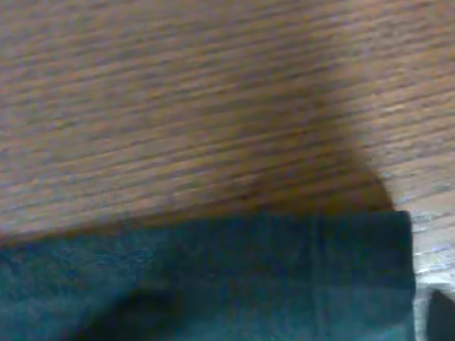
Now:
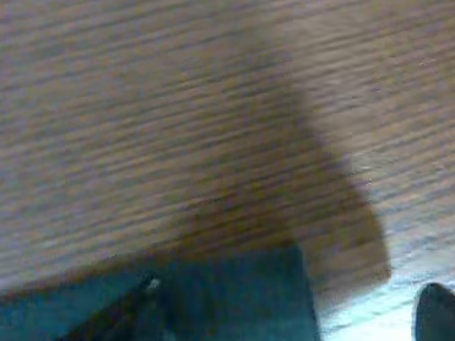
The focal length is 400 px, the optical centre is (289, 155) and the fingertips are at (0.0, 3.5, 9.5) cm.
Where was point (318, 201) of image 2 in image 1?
[401, 143]
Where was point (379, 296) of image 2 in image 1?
out of view
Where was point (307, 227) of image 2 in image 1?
[387, 169]
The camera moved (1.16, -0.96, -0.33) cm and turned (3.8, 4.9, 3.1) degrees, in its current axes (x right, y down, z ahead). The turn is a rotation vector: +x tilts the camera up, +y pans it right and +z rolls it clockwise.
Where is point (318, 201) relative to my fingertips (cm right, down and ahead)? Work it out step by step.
In image 1: (401, 143)
Lens distortion: small
Corrected for the turn = (401, 143) rotated by (-3.8, -4.9, -3.1) degrees = (365, 165)
Disparity in x = 365 - 318 = 47 px
Pixels from centre = 365 - 289 = 76 px
Depth = (focal length × move right - pixels from centre × move ahead) / disparity = (400 × 1.16 - 76 × (-0.33)) / 47 = (464 - (-25.08)) / 47 = 489.08 / 47 = 10.4 cm
Right of the camera = (x - centre x) × depth / focal length = (318 - 289) × 10.4 / 400 = 0.8 cm
Down from the camera = (y - centre y) × depth / focal length = (201 - 155) × 10.4 / 400 = 1.2 cm
From the fingertips = (right, down, depth) - fingertips = (0.8, 1.2, 10.4) - (0.0, 3.5, 9.5) = (0.8, -2.3, 0.9) cm
Between the fingers? no
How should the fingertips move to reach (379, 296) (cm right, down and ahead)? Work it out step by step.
In image 1: out of view, so can't triangulate
Estimated depth ≈ 10.7 cm
Right of the camera = (x - centre x) × depth / focal length = (379 - 289) × 10.7 / 400 = 2.4 cm
Down from the camera = (y - centre y) × depth / focal length = (296 - 155) × 10.7 / 400 = 3.8 cm
From the fingertips = (right, down, depth) - fingertips = (2.4, 3.8, 10.7) - (0.0, 3.5, 9.5) = (2.4, 0.3, 1.2) cm
Between the fingers? maybe
